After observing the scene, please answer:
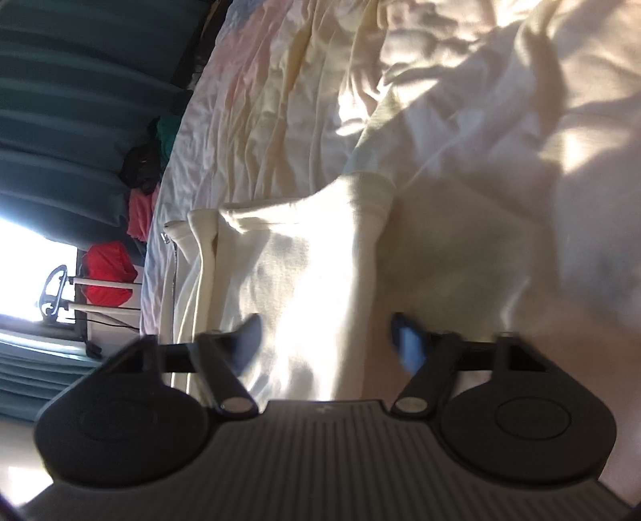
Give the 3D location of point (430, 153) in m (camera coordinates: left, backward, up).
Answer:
(-0.064, -0.169, 0.061)

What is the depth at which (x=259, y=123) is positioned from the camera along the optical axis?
0.341 meters

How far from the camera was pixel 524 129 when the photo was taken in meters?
0.125

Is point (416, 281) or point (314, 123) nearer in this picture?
point (416, 281)

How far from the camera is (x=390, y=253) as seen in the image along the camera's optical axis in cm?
17.9

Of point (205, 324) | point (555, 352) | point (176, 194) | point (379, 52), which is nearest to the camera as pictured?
point (555, 352)

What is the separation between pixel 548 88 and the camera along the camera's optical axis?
0.367 feet

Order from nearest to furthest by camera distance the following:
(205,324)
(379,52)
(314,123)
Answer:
(379,52)
(314,123)
(205,324)

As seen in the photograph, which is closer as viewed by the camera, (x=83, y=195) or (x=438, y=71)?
(x=438, y=71)

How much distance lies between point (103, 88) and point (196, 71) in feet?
1.696

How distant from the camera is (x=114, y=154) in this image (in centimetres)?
120.6

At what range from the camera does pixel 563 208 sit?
0.109 m

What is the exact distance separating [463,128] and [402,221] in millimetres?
70

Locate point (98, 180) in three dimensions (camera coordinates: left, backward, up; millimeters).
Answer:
(1198, -1190, 376)

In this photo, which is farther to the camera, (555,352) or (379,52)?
(379,52)

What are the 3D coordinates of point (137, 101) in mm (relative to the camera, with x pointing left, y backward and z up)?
(982, -1165, 781)

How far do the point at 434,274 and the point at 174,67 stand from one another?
1.677 meters

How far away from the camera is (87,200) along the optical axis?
3.863ft

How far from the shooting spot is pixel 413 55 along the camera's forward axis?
18.2cm

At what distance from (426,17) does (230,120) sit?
324 millimetres

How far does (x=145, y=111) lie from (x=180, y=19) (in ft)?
1.830

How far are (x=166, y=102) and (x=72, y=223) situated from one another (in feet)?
2.710

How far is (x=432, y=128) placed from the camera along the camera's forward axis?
169 mm
